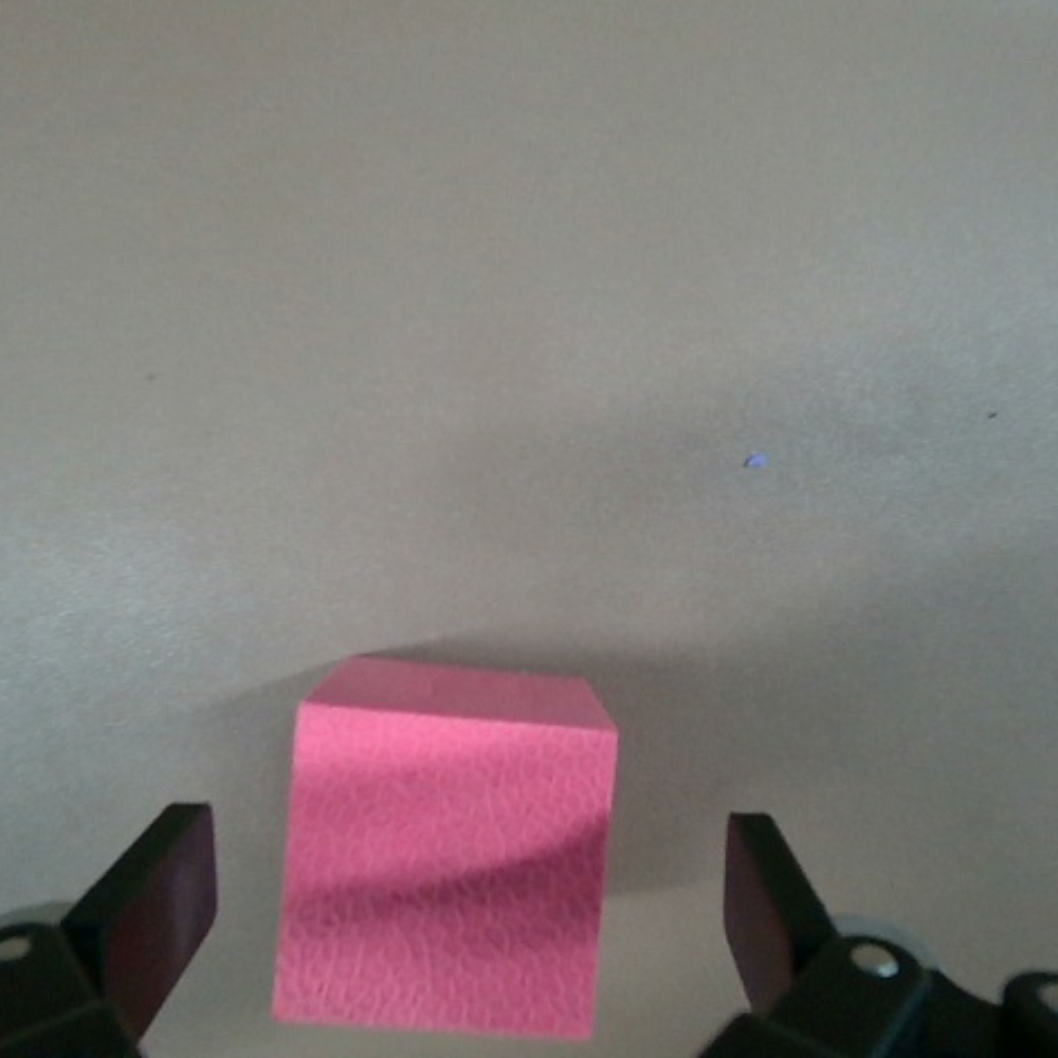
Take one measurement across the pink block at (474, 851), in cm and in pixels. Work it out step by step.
Physical size: about 5.8 cm
Edges: (289, 835), (602, 863)
Apparent size = sqrt((602 - 289)^2 + (863 - 835)^2) = 314 px
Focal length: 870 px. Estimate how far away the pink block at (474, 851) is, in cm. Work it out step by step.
Depth = focal length * physical size / apparent size = 870 * 5.8 / 314 = 16.1 cm
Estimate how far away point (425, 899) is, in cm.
15.9
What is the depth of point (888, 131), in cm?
22.9
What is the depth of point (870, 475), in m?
0.228
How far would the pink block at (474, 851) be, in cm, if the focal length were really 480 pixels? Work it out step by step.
Depth = focal length * physical size / apparent size = 480 * 5.8 / 314 = 8.9 cm
